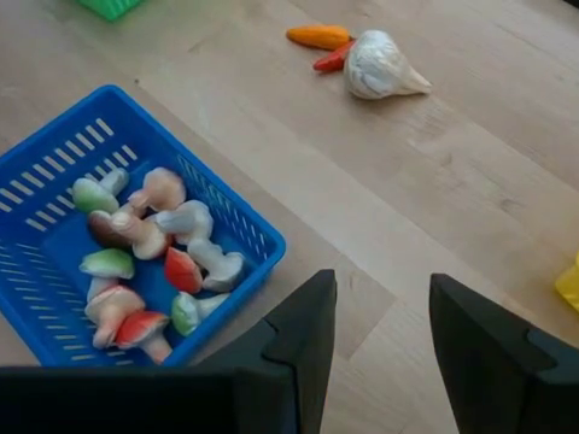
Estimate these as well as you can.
<question>Where would you grab the white garlic bulb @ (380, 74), its left or right side, to pull it out toward the nearest side edge of the image?</question>
<answer>right</answer>
<question>Sharing only one half of the picture, left or right, which half would mostly leave out the blue basket @ (27, 240)?</question>
<answer>right</answer>
